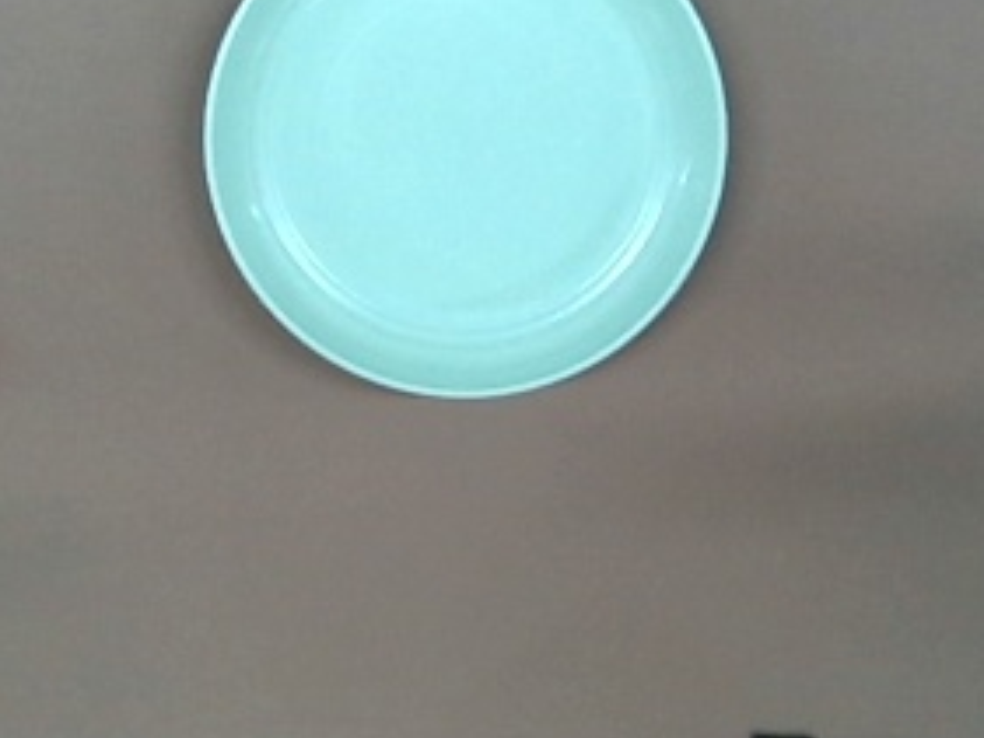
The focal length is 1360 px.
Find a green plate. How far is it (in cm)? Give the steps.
Position in the image: (463, 138)
Opposite edges: (204, 138), (730, 138)
Size in the image = 730 - 204 = 526 px
True size ~ 20.0 cm
Distance from the camera = focal length * true size / size in the image = 1360 * 20.0 / 526 = 51.7 cm
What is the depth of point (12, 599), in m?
0.578
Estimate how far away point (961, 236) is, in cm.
54.7
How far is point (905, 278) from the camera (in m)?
0.551
